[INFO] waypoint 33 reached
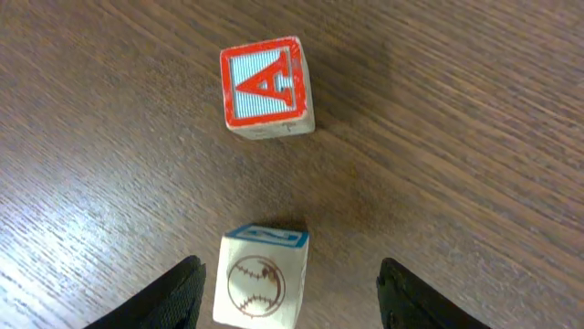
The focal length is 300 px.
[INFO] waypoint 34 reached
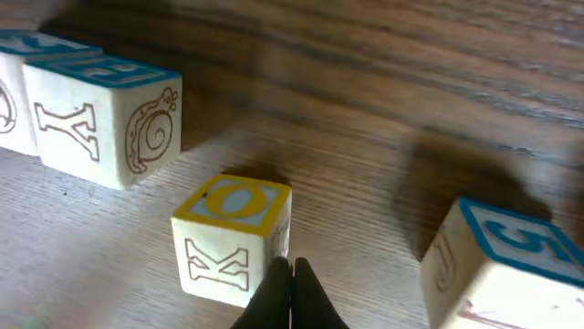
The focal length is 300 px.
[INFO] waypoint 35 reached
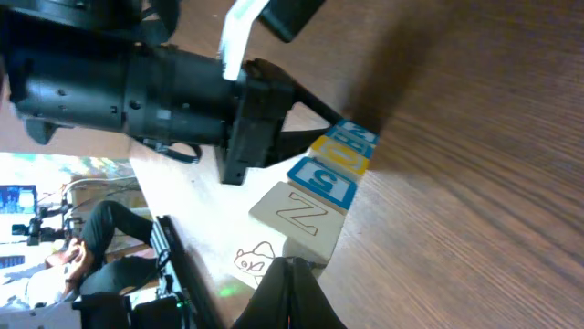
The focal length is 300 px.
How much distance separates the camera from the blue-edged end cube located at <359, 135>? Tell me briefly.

Approximately 21 centimetres.

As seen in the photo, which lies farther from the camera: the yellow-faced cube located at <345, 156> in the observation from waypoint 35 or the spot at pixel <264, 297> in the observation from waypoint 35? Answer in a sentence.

It's the yellow-faced cube located at <345, 156> in the observation from waypoint 35.

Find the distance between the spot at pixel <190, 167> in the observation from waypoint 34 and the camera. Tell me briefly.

About 12 centimetres.

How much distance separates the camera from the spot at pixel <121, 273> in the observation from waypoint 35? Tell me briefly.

Roughly 143 centimetres from the viewpoint.

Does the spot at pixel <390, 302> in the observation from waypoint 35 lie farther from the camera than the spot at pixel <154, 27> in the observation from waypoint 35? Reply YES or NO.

YES

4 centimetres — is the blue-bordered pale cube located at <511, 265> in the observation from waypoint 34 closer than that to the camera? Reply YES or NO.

NO

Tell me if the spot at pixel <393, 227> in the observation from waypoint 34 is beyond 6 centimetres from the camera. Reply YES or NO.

YES

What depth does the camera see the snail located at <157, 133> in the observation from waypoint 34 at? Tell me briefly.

Close to 9 centimetres.

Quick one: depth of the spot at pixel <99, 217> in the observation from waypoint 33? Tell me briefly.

15 centimetres or so.

